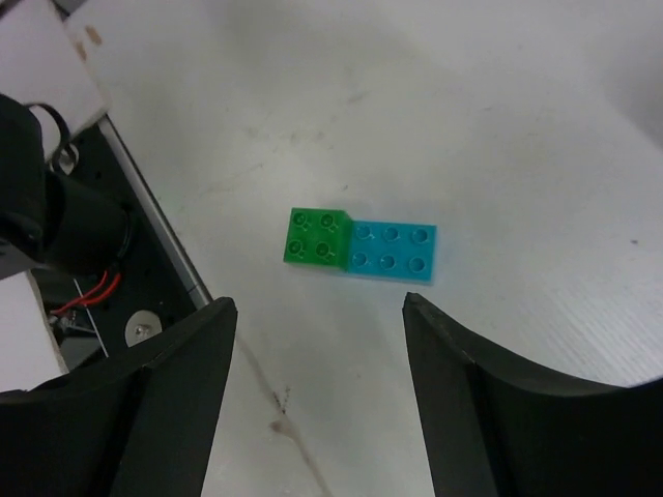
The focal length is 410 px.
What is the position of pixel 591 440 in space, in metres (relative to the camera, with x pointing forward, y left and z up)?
(0.048, -0.030, -0.022)

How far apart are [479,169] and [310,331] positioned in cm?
14.1

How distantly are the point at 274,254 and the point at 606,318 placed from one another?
193mm

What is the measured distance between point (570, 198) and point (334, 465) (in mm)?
200

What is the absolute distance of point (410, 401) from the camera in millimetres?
227

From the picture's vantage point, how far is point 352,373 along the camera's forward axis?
0.786ft

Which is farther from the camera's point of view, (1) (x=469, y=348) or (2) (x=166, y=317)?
(2) (x=166, y=317)

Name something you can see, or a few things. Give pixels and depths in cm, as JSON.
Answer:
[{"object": "cyan brick", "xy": [393, 252], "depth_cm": 22.8}, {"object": "green brick", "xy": [319, 236], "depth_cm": 22.5}, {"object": "brownish stain", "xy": [275, 409], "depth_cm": 24.8}]

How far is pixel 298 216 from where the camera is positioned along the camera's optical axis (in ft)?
0.751

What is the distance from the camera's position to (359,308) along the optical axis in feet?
0.810

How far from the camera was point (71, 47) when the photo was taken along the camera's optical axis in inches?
14.75

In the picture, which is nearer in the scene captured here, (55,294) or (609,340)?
(609,340)

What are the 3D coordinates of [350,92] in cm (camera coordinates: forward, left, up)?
(28.0, -1.2, 10.9)

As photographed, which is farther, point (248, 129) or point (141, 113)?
point (141, 113)

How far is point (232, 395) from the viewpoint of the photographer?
0.845 ft

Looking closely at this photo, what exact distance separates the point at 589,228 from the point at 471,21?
15.3 centimetres

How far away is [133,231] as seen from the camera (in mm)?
292

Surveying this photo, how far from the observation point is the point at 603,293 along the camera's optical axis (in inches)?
8.29
